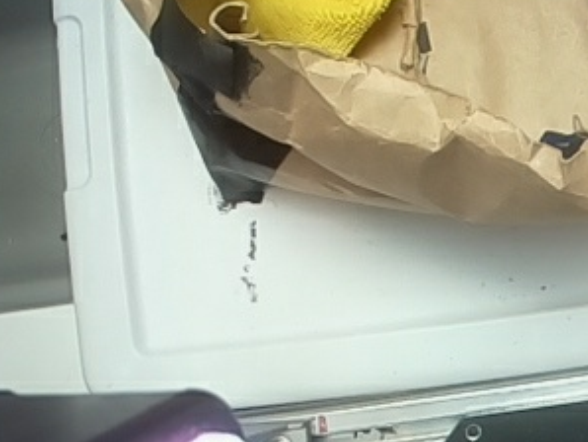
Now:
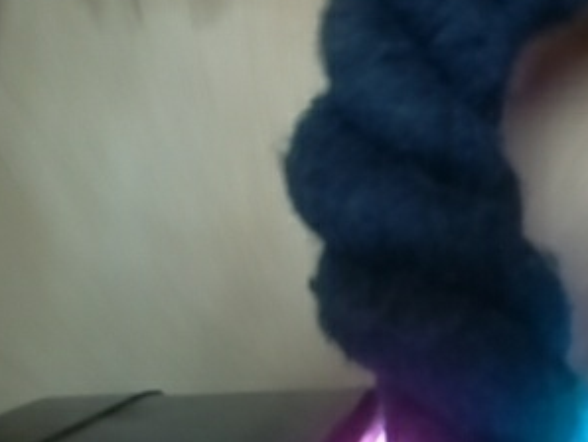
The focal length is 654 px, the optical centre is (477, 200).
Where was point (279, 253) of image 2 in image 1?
[538, 21]
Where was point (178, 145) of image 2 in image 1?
out of view
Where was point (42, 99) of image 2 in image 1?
out of view
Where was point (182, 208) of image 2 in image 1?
[501, 16]
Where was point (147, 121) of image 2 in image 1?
out of view
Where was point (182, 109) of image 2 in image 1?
out of view
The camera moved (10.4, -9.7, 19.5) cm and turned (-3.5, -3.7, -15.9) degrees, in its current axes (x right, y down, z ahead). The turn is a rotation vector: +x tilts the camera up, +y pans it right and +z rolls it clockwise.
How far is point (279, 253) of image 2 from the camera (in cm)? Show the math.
In image 1: (538, 21)
Lens distortion: small
Without the rotation = (538, 21) rotated by (3.5, 3.7, 15.9) degrees = (636, 6)
Parallax in x = 636 - 279 = 357 px
Pixels from centre = 636 - 477 = 159 px
Depth = (focal length × move right - pixels from centre × move ahead) / parallax = (654 × 10.4 - 159 × 19.5) / 357 = (6801.6 - 3100.5) / 357 = 3701.1 / 357 = 10.4 cm
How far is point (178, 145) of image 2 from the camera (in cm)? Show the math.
In image 1: out of view, so can't triangulate
Depth ≈ 10.5 cm
